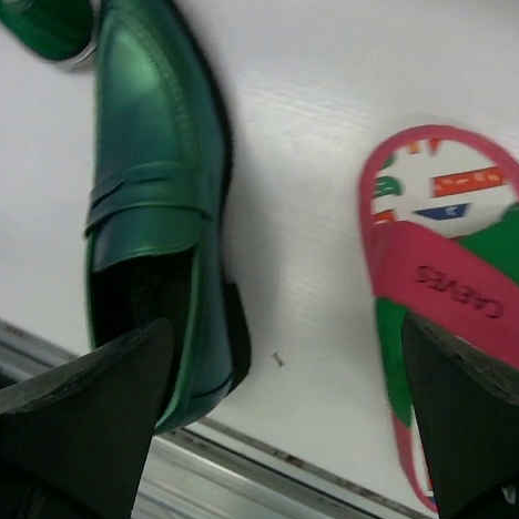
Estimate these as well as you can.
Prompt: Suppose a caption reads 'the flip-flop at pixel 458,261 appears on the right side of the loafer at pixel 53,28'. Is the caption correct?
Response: yes

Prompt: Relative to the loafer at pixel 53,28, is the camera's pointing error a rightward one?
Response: yes

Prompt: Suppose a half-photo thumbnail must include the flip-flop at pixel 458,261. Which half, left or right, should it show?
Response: right

